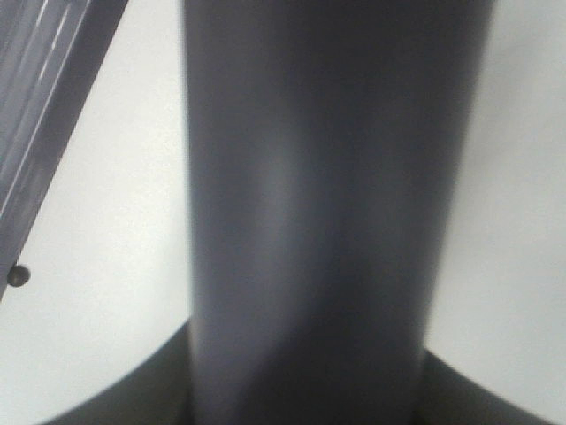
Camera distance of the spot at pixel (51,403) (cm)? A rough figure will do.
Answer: 20
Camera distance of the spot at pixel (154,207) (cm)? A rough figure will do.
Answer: 17
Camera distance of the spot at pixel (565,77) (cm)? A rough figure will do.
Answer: 16
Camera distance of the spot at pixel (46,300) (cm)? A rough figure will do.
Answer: 18
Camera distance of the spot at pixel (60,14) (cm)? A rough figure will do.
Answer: 16
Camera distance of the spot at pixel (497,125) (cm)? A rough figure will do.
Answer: 17
